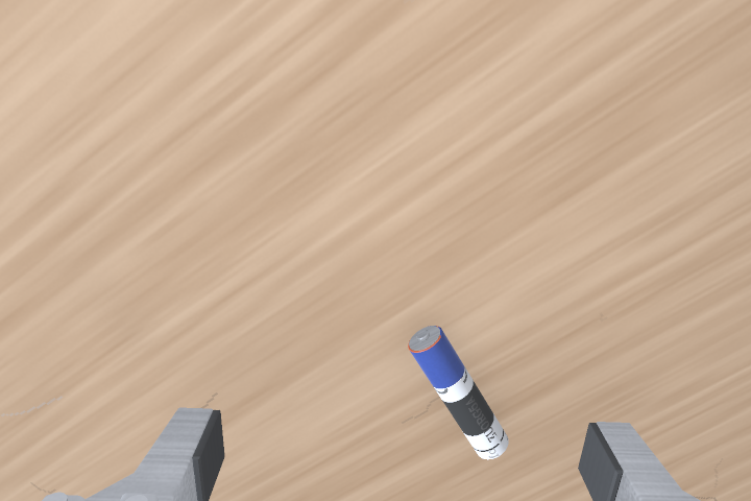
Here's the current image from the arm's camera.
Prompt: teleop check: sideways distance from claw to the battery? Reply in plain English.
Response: I need to move sideways to line up with the battery, and the move is 1.5 centimeters to the right.

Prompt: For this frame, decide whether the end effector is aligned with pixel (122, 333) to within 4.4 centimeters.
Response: No

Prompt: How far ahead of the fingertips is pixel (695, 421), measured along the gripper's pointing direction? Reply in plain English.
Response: The approach depth from the fingertips to pixel (695, 421) is about 2.7 centimeters.

